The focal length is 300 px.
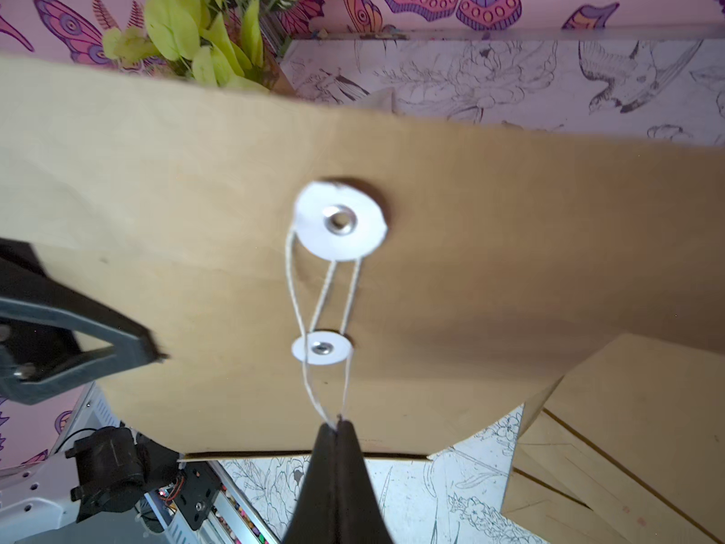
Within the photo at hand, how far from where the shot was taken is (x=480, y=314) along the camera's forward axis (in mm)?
105

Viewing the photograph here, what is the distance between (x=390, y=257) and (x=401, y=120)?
35 millimetres

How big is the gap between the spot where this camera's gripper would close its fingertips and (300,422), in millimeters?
97

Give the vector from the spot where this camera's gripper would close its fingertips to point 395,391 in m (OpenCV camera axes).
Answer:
(0.024, 0.005, 0.054)

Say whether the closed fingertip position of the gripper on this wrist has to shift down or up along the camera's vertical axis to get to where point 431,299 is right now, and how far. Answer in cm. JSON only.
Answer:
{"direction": "up", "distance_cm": 4.1}

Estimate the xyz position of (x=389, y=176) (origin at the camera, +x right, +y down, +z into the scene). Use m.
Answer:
(0.006, -0.020, 0.070)

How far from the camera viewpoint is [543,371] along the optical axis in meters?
0.133

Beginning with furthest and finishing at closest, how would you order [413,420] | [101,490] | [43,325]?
[101,490], [413,420], [43,325]

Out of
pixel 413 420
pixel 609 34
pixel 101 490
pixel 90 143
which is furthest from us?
pixel 609 34

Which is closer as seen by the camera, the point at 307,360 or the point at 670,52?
the point at 307,360

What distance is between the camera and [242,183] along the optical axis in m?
0.072

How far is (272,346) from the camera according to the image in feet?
0.403

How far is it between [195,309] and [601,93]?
48.8cm

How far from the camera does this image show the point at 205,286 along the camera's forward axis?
0.099 meters

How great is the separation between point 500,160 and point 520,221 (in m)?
0.017

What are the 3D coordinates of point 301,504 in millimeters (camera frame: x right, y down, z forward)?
(-13, 46, 65)

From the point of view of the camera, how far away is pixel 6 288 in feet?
0.342

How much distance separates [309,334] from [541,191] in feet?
0.269

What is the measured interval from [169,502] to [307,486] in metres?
0.549

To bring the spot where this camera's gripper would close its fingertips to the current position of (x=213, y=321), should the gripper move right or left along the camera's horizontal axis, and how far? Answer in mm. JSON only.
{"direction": "left", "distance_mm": 49}

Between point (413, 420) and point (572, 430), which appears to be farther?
point (572, 430)

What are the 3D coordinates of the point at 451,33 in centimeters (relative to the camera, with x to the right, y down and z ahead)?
(14.2, -35.9, 50.2)

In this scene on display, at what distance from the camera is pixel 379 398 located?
15.6cm

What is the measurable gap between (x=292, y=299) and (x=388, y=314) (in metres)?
0.033

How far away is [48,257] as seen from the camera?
0.348 feet

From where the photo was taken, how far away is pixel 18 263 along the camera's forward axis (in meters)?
0.117

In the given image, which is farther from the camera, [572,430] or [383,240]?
[572,430]
